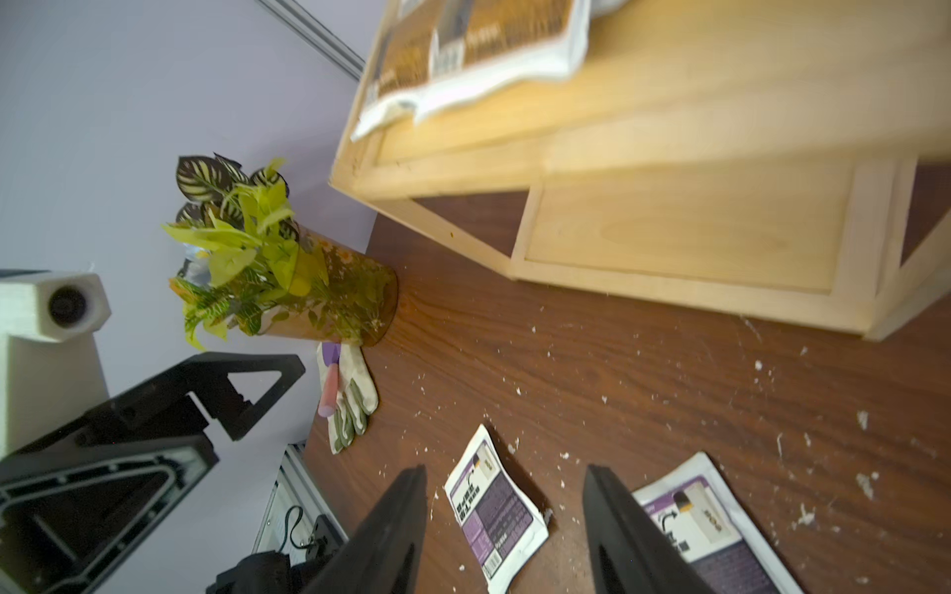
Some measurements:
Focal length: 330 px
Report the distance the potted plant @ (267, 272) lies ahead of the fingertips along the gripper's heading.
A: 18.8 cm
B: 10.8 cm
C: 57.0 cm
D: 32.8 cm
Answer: D
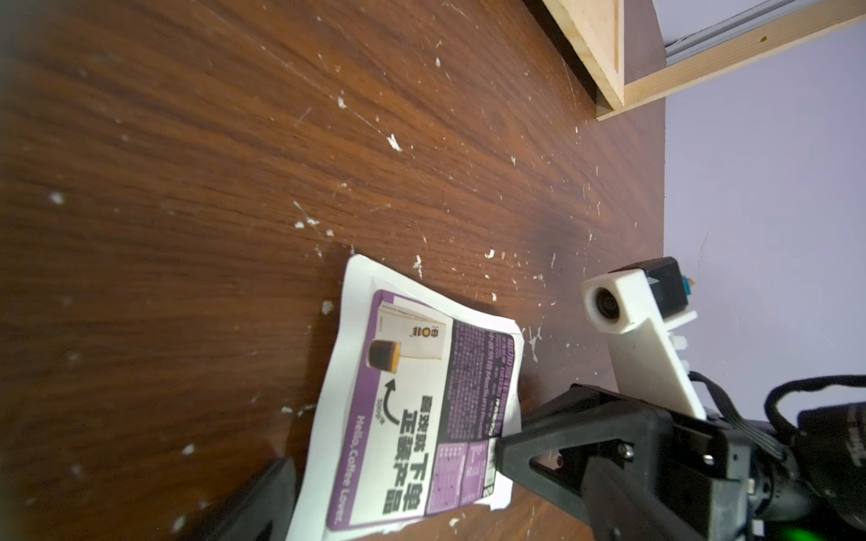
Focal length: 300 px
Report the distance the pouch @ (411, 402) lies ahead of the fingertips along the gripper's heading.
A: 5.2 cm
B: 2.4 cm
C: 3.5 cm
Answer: B
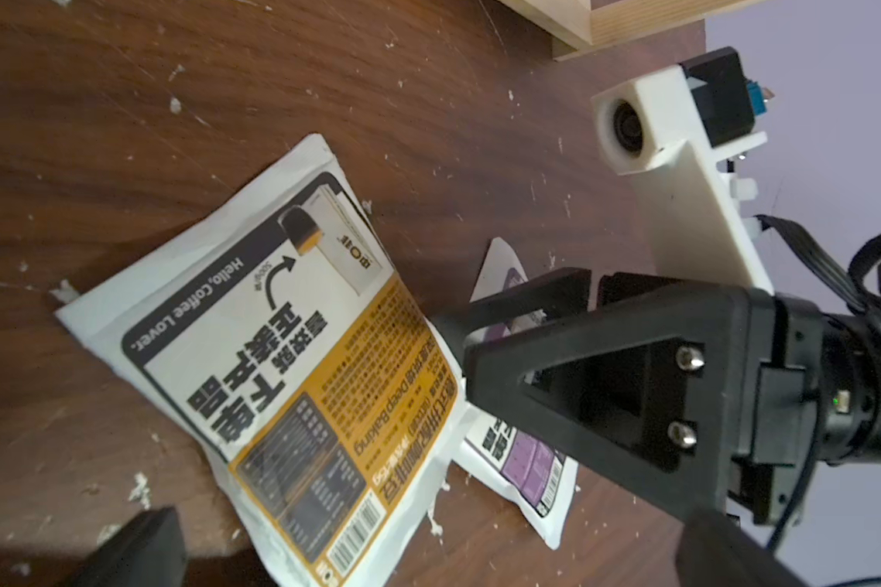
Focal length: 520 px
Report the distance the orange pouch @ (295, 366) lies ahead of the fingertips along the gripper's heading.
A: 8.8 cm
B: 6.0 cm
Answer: B
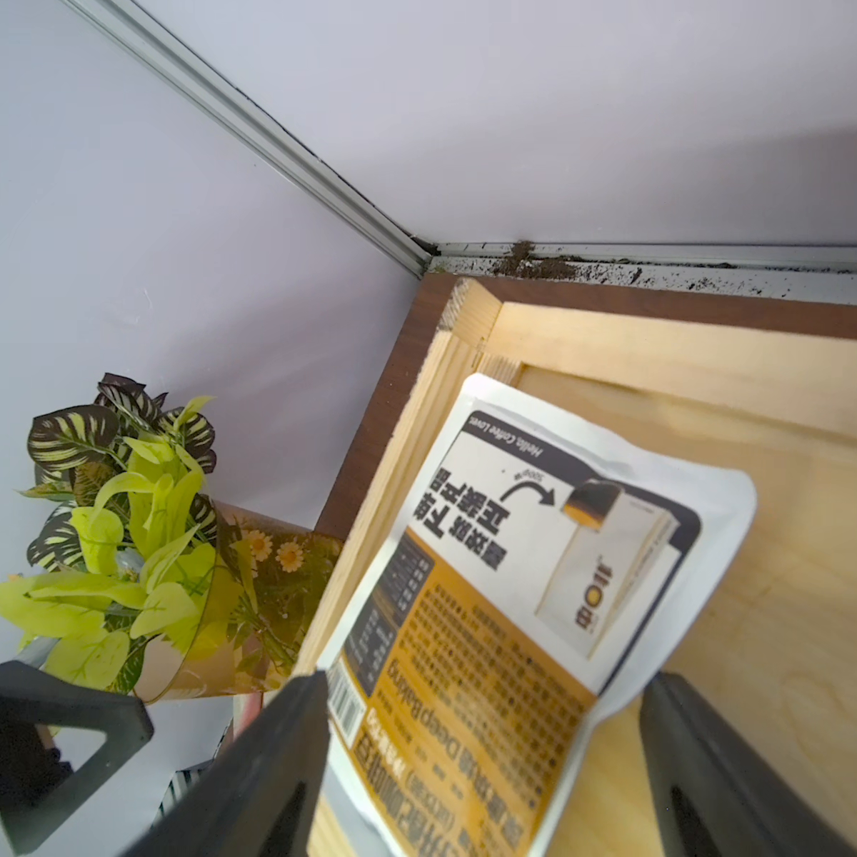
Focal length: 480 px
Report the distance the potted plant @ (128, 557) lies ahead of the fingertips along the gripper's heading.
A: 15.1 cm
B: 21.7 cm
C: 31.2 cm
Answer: B
